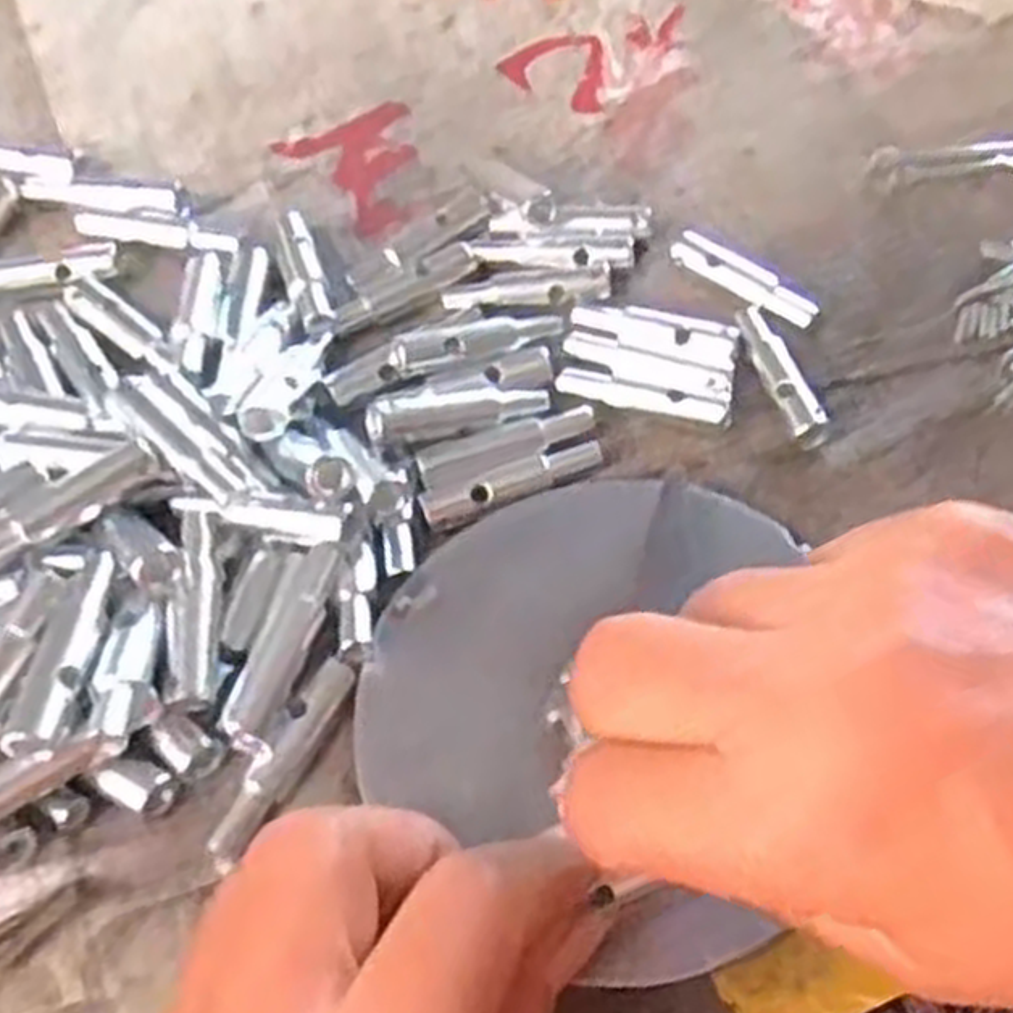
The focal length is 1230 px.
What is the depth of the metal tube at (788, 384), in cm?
35.7
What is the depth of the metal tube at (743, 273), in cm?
37.8
